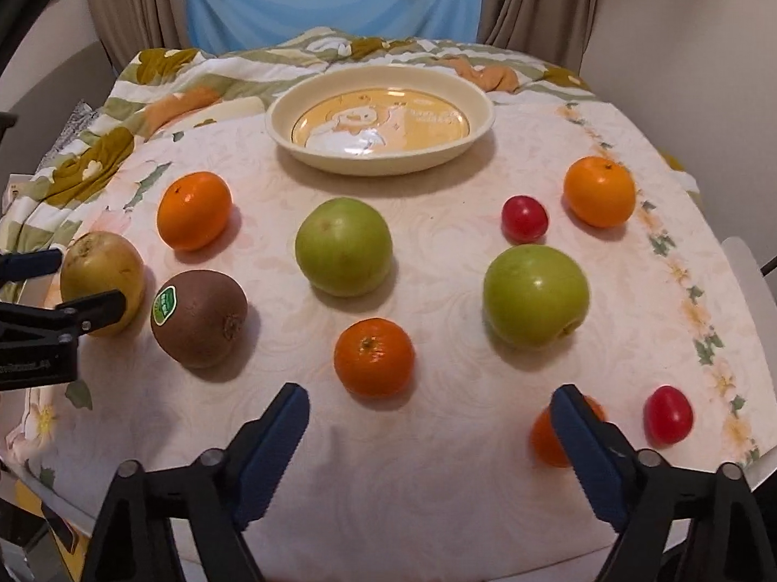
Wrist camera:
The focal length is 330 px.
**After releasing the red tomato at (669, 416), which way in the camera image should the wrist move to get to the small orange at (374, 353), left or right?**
left

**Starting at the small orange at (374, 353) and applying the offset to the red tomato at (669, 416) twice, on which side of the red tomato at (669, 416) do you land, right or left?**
right

